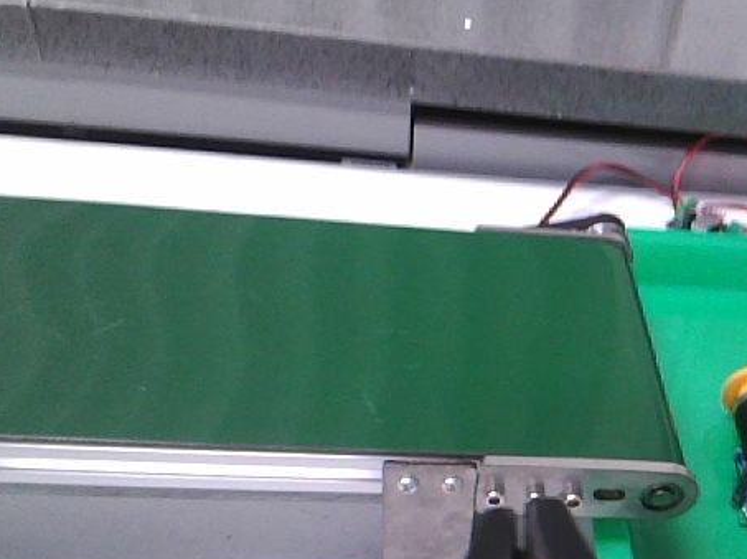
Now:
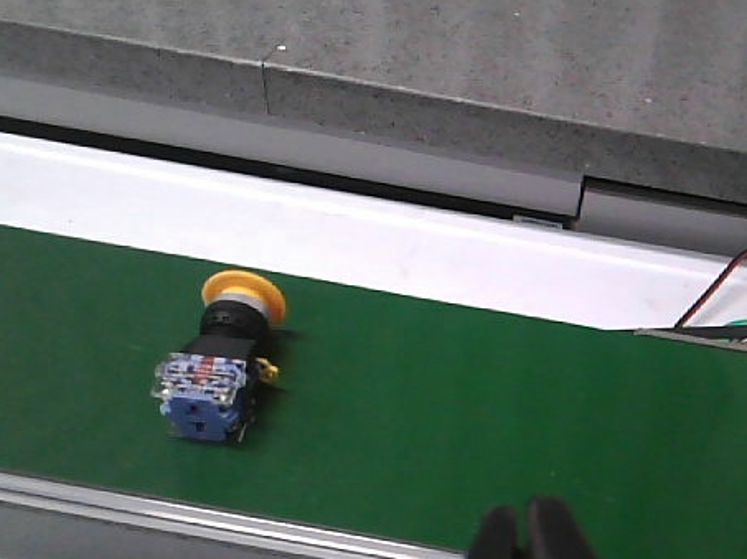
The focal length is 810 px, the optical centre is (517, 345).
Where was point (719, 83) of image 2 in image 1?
[539, 9]
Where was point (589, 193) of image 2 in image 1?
[419, 127]
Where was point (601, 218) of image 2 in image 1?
[435, 154]
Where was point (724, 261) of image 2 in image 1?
[565, 182]
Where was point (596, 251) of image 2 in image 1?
[433, 187]
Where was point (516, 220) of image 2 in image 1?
[346, 162]
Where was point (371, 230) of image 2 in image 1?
[180, 182]
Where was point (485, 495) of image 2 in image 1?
[315, 392]
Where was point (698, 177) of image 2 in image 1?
[527, 94]
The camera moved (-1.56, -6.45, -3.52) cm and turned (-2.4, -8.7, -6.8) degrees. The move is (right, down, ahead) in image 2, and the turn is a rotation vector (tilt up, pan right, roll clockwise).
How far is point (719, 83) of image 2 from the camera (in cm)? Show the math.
In image 1: (539, 9)
Lens distortion: small
Corrected for the turn = (539, 9) rotated by (2.4, 8.7, 6.8) degrees = (709, -26)
Parallax in y = -26 - 83 = -109 px
Pixels from centre = -26 - 345 = -371 px
Depth = (focal length · move down - pixels from centre · move ahead) / parallax = (810 · (-6.45) - (-371) · (-3.52)) / (-109) = (-5224.5 - 1305.92) / (-109) = -6530.42 / (-109) = 59.9 cm
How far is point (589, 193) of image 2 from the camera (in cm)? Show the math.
In image 1: (419, 127)
Lens distortion: small
Corrected for the turn = (419, 127) rotated by (2.4, 8.7, 6.8) degrees = (570, 88)
Parallax in y = 88 - 193 = -105 px
Pixels from centre = 88 - 345 = -257 px
Depth = (focal length · move down - pixels from centre · move ahead) / parallax = (810 · (-6.45) - (-257) · (-3.52)) / (-105) = (-5224.5 - 904.64) / (-105) = -6129.14 / (-105) = 58.4 cm
